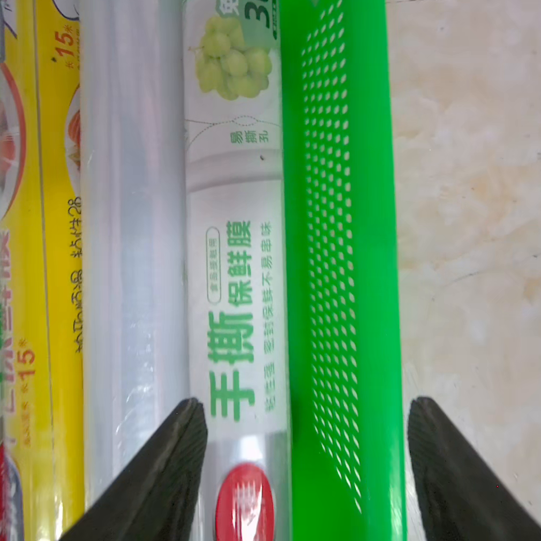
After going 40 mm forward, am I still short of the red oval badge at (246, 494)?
No.
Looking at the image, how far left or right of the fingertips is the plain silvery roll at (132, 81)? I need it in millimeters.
79 mm left.
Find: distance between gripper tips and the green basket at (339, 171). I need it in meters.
0.118 m.
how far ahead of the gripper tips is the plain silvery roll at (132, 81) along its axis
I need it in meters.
0.113 m.
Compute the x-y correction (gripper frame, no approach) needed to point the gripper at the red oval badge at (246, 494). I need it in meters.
0.024 m left, then 0.083 m down.
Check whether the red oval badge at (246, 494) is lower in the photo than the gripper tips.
Yes.
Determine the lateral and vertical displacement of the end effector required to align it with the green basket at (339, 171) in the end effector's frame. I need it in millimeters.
19 mm right, then 24 mm up.
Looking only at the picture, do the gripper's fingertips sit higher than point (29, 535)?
Yes.
